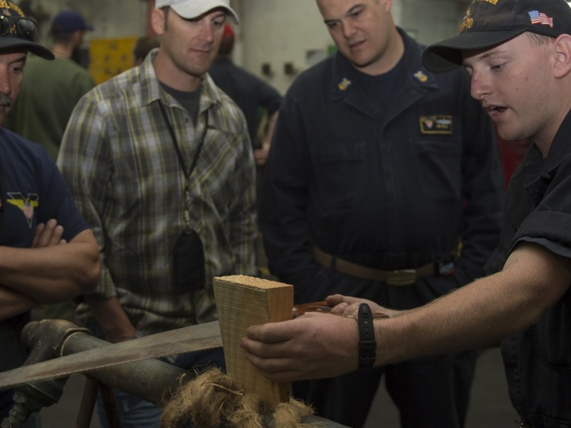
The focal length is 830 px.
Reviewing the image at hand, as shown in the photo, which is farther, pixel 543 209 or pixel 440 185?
pixel 440 185

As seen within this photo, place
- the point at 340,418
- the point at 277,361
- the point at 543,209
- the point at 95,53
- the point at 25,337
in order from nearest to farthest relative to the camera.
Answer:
the point at 277,361 < the point at 543,209 < the point at 25,337 < the point at 340,418 < the point at 95,53

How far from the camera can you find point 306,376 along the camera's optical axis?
53.3 inches

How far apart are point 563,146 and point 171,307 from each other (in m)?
1.61

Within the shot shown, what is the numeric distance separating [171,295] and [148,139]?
0.56m

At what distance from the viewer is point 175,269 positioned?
2906 millimetres

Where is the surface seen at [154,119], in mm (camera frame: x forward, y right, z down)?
(2908, -458, -332)

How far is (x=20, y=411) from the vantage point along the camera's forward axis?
1.71 m

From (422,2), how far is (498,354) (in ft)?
13.8

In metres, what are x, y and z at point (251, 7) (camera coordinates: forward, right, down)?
(9.70, -0.40, -2.41)

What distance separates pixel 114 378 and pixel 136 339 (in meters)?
0.10

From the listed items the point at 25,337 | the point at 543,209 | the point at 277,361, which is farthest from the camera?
the point at 25,337

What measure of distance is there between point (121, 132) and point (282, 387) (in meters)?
1.69

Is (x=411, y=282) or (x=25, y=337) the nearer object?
(x=25, y=337)

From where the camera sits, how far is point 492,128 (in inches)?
120

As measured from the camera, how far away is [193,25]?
2.93 m

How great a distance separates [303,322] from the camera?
133 centimetres

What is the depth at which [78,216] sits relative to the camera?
8.14ft

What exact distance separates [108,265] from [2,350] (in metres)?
0.86

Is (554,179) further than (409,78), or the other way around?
(409,78)

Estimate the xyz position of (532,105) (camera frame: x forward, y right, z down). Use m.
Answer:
(1.77, 0.52, -0.23)

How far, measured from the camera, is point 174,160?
291 cm

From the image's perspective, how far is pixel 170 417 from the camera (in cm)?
138
